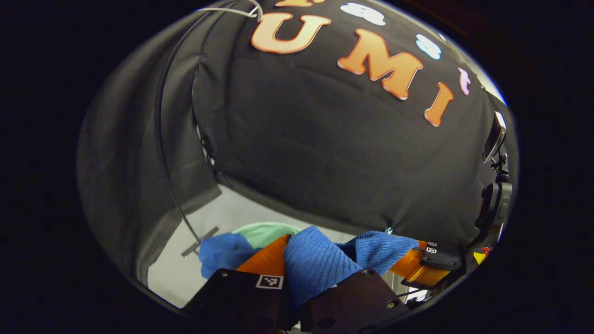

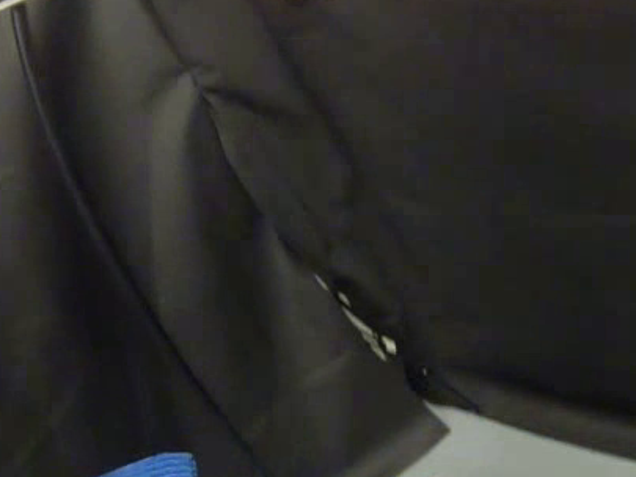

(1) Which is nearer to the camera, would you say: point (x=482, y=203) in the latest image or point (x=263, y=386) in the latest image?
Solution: Point (x=482, y=203) in the latest image
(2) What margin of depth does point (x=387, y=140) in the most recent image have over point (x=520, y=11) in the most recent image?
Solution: 25.8 cm
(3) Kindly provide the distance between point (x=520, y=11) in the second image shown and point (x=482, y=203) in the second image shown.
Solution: 35.1 cm
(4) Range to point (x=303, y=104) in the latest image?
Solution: 95.4 cm
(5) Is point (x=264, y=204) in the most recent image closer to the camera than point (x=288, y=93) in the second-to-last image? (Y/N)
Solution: N
